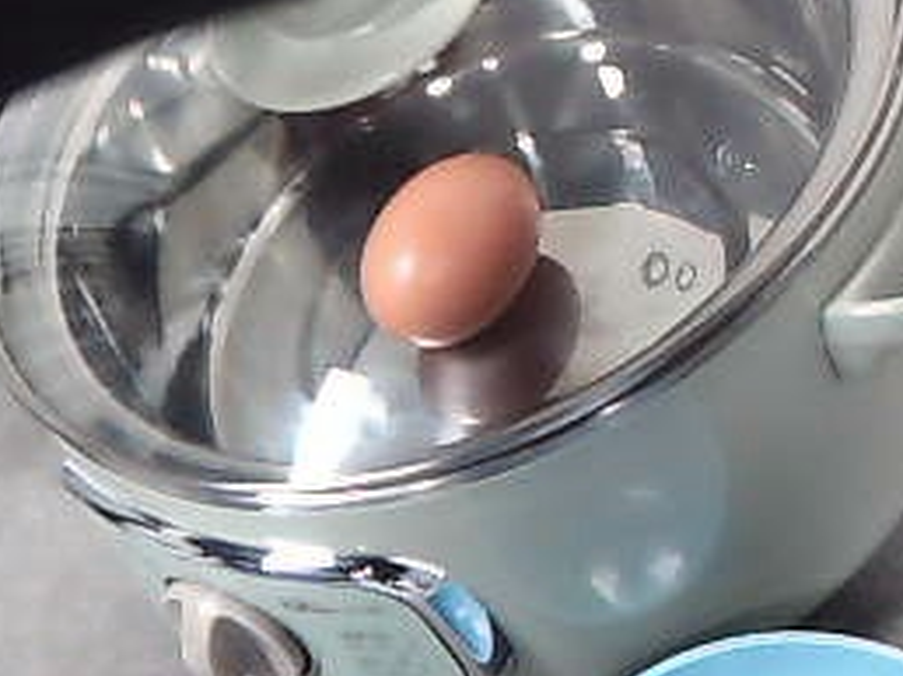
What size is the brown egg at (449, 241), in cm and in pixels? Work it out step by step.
Real size ≈ 5.0 cm
Edges: (449, 159), (449, 345)
Size in pixels = 345 − 159 = 186 px
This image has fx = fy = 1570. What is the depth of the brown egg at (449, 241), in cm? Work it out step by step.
Distance = focal length × real size / size in pixels = 1570 × 5.0 / 186 = 42.2 cm
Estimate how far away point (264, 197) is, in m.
0.467
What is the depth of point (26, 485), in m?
0.558
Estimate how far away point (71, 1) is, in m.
0.307
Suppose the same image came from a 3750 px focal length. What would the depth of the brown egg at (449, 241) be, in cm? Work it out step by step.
Distance = focal length × real size / size in pixels = 3750 × 5.0 / 186 = 100.8 cm
